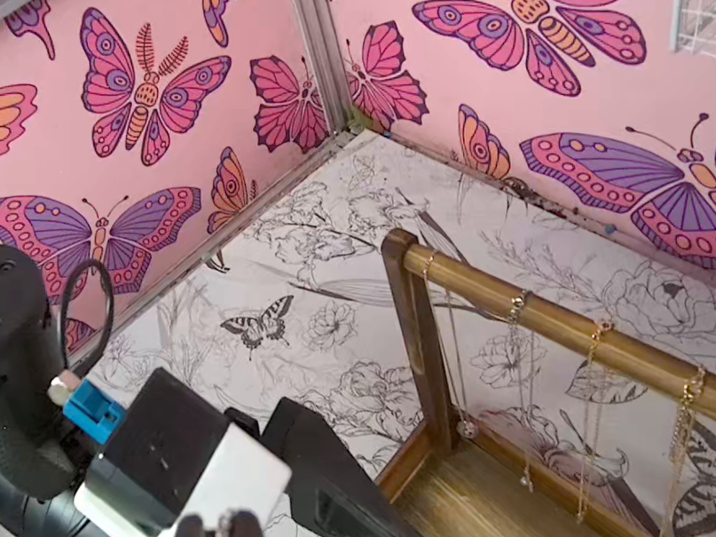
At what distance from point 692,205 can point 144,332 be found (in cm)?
58.4

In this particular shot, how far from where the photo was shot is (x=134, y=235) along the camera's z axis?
2.532 ft

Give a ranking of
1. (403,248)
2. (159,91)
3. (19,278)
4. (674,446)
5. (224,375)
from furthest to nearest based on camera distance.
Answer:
(159,91) → (224,375) → (674,446) → (403,248) → (19,278)

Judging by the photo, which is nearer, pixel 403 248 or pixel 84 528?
pixel 84 528

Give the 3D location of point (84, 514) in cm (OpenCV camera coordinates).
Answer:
(-10.3, 8.6, 21.4)

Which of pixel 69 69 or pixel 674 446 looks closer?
pixel 674 446

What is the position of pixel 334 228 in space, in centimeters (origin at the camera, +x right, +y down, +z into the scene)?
(-3.6, -4.9, 76.8)

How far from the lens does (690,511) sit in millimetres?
524

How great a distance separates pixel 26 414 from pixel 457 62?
62.5cm

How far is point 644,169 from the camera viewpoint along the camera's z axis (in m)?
0.642

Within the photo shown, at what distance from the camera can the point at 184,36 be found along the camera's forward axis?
701 millimetres

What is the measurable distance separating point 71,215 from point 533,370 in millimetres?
536

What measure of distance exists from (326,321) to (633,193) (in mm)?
326

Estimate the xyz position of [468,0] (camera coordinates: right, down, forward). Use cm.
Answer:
(10.8, -26.4, 65.1)

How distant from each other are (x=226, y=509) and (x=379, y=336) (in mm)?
446

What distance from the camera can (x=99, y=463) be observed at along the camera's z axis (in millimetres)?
207

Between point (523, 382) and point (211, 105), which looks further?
point (211, 105)

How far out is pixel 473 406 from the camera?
597mm

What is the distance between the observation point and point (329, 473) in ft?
0.786

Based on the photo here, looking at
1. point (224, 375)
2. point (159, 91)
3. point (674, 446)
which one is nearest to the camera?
point (674, 446)

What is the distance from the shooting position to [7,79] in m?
0.569

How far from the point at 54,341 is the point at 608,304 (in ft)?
1.782

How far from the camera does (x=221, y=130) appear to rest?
80.1 centimetres
